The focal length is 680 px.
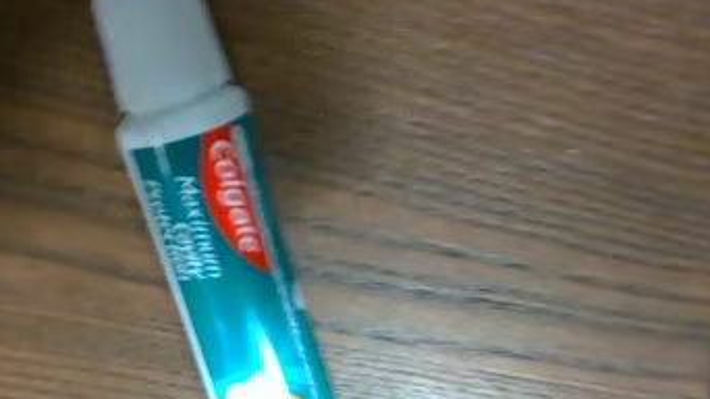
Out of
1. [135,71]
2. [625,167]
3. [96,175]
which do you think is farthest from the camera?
[625,167]

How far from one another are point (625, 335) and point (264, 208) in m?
0.089

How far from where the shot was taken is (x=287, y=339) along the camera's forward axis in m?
0.116

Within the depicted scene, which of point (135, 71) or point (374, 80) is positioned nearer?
point (135, 71)

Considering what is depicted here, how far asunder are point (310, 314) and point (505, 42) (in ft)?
0.210

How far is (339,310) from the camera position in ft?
0.449

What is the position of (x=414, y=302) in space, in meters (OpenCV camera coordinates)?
(0.012, 0.021, 0.140)

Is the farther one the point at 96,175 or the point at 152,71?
the point at 96,175

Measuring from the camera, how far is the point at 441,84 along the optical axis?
13.1 centimetres

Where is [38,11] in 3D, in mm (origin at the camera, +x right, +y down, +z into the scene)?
(-54, -32, 113)

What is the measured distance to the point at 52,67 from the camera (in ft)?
0.377

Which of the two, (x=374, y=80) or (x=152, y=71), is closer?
(x=152, y=71)

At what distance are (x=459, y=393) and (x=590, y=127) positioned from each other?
0.201ft

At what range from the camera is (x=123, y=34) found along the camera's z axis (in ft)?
0.327

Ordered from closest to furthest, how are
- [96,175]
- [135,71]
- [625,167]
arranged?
[135,71] < [96,175] < [625,167]

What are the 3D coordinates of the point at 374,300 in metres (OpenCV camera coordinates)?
(0.004, 0.021, 0.138)

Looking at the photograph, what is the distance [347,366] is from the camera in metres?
0.141

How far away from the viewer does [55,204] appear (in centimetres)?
12.0

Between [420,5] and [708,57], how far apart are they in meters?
0.059

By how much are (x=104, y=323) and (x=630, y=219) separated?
10.9 cm

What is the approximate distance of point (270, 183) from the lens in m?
0.128

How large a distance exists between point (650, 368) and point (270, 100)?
104 mm

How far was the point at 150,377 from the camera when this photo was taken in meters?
0.132
